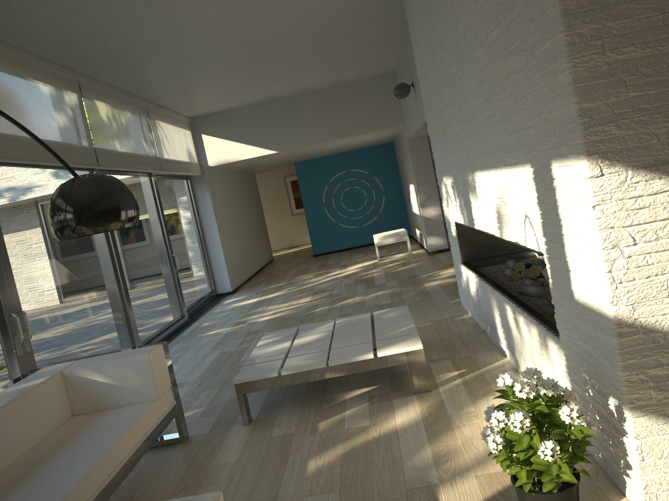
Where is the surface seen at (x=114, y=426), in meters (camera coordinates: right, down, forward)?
(-1.16, 0.97, 3.05)

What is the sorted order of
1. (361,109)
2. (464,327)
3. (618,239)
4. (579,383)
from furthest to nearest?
(361,109) → (464,327) → (579,383) → (618,239)

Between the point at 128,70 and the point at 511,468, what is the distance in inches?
221

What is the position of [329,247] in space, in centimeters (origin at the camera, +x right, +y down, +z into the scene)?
(-11, 10, 1323)

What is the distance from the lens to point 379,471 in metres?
2.76

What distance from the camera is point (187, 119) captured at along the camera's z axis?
9470mm

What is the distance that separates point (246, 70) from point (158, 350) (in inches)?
182

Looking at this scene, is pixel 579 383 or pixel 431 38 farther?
pixel 431 38

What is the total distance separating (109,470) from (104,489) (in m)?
0.10

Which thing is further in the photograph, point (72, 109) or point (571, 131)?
point (72, 109)

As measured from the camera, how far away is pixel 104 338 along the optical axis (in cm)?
546

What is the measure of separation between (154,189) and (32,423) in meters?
5.08

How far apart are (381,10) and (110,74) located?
292 cm

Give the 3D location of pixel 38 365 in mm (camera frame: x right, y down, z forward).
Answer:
(-2232, 925, 4364)

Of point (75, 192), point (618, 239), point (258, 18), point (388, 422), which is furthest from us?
point (258, 18)

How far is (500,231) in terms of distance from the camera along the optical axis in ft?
11.2

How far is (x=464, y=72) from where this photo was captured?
3.54 meters

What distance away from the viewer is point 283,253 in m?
16.0

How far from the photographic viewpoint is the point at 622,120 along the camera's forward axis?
1917mm

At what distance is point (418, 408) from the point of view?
3.41m

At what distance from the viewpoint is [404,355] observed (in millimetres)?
3619

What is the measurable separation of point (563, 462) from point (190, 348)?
16.5 ft

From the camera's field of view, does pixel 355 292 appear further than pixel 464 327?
Yes
